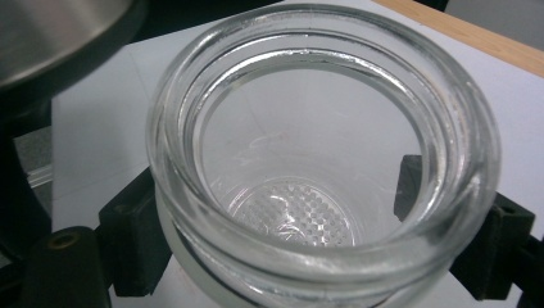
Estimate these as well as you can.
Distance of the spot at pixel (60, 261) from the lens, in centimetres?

5.4 centimetres

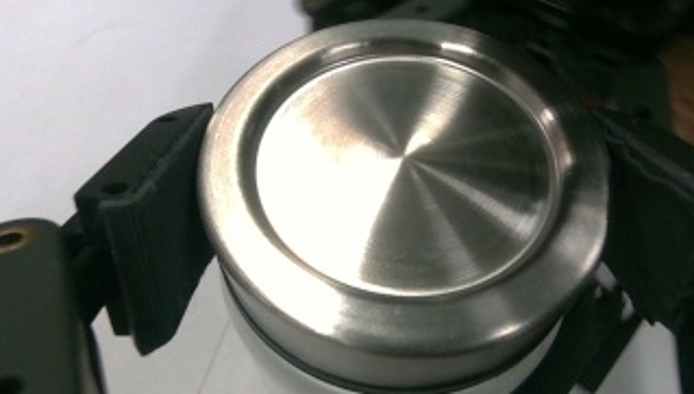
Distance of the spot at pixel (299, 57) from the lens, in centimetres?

9.2 centimetres

